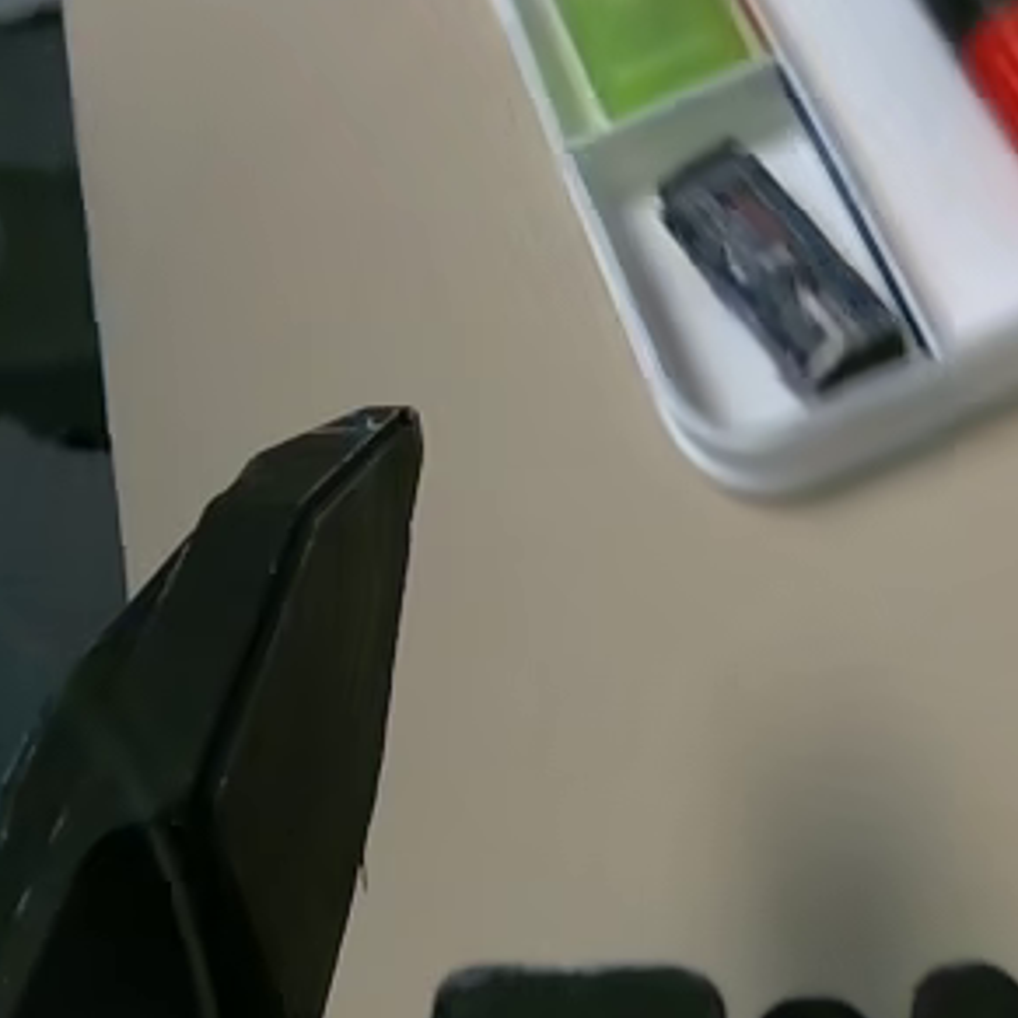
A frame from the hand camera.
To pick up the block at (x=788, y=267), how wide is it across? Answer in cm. 1.7
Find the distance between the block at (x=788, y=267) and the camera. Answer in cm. 19.9
